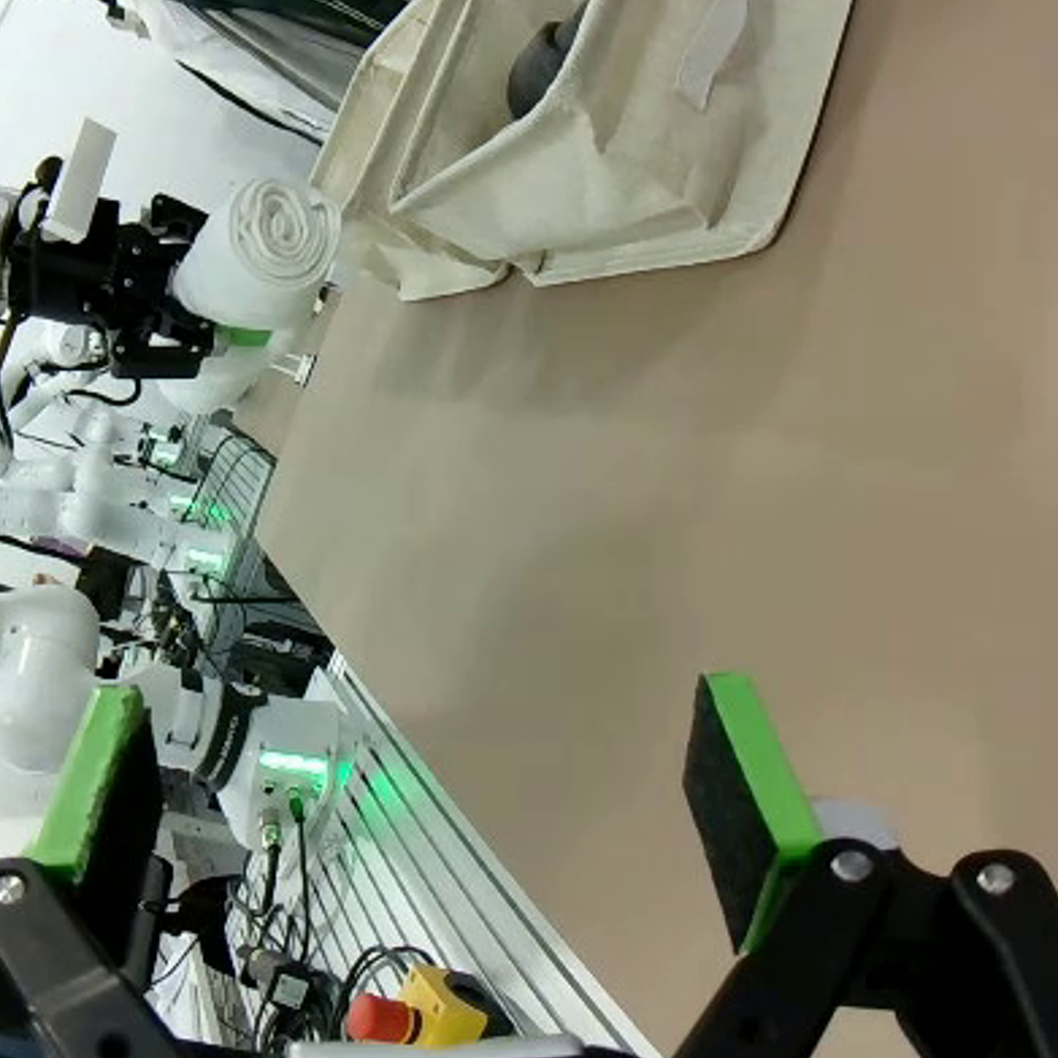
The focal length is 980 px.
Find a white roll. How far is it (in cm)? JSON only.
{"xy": [255, 269], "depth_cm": 56.7}
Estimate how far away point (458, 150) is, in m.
0.658
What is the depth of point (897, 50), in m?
0.386
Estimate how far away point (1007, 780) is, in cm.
23.7
